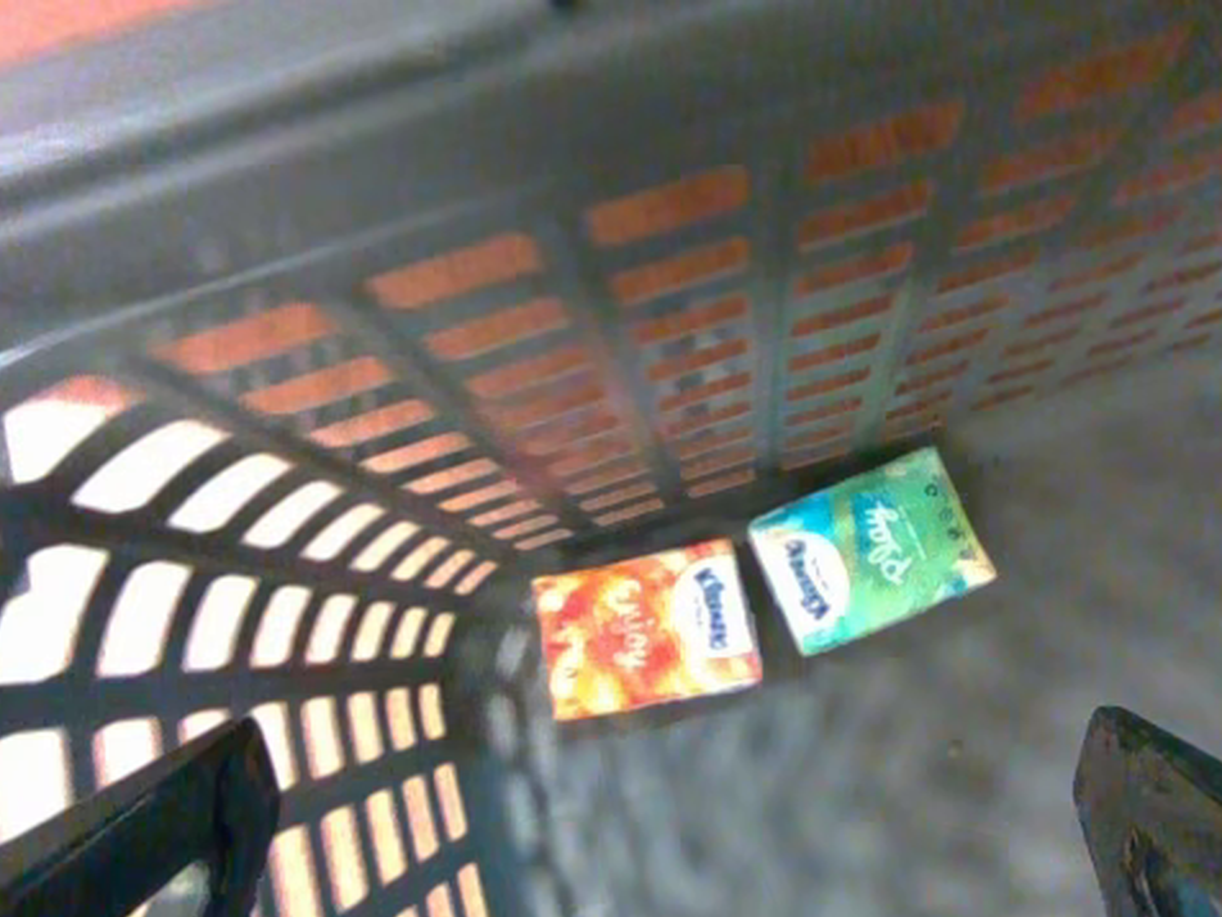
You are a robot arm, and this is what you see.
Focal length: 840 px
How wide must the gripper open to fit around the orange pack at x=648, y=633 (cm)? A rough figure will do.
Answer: 5
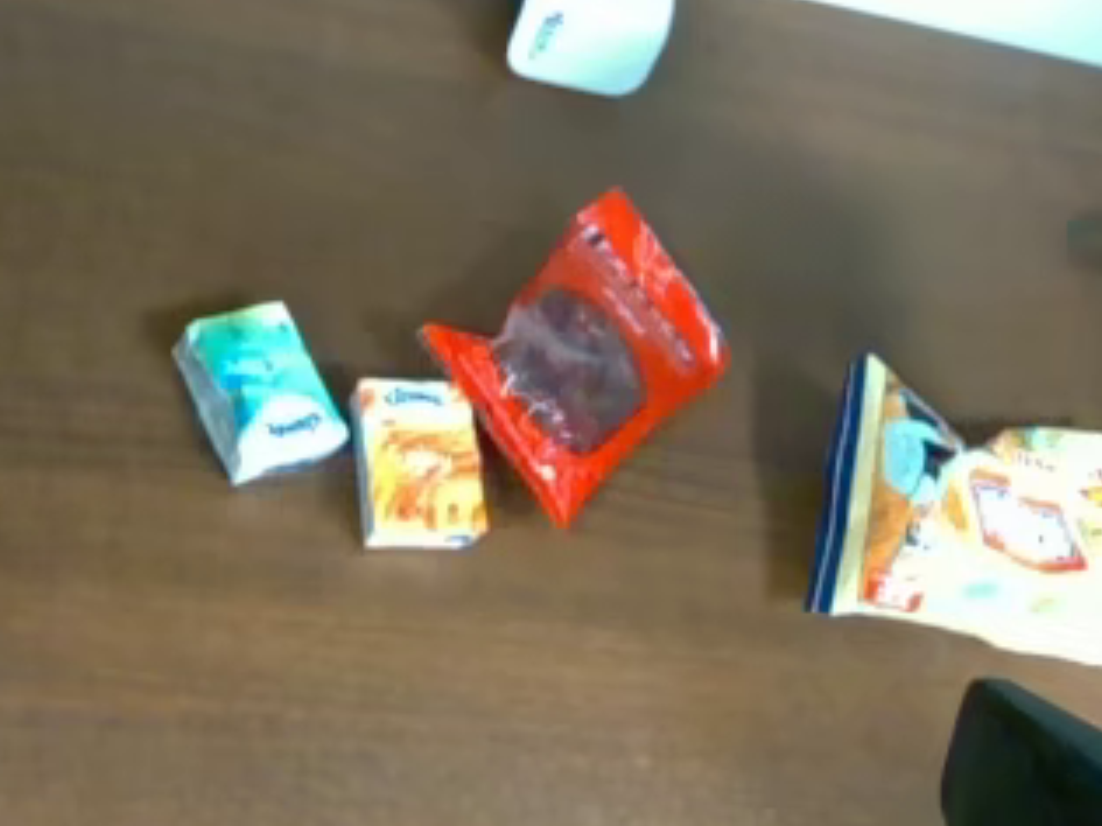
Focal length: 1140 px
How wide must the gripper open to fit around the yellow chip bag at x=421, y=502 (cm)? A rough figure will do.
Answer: 6
